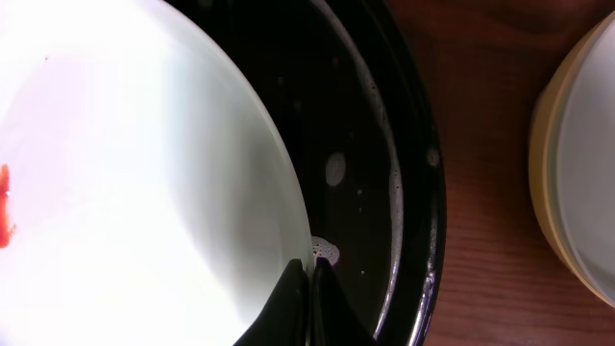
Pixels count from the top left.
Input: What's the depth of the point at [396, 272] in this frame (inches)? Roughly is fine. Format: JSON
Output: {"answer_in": 6}
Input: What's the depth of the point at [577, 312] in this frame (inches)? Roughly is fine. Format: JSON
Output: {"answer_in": 7}
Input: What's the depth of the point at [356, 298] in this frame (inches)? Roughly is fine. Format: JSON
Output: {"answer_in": 6}
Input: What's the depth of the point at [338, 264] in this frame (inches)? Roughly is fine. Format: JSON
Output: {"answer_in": 6}
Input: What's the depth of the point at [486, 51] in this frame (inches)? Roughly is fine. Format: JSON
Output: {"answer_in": 6}
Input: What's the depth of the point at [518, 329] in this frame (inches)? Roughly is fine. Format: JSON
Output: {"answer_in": 7}
